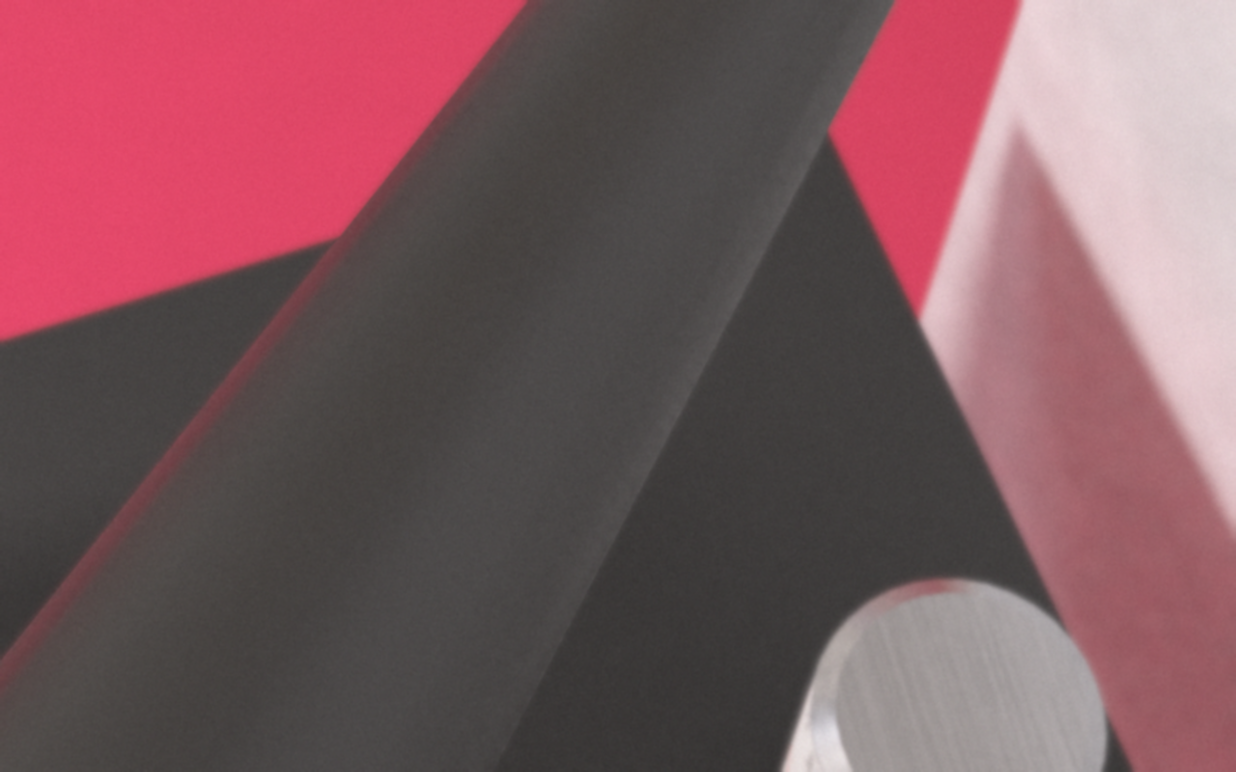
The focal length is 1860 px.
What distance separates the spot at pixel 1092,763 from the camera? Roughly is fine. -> 13 inches
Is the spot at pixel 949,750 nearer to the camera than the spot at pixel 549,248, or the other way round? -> The spot at pixel 549,248
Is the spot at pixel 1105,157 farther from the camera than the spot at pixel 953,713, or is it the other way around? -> The spot at pixel 1105,157
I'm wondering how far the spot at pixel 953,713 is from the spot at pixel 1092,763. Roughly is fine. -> 1 inch
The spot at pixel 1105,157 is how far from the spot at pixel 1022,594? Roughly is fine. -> 6 inches
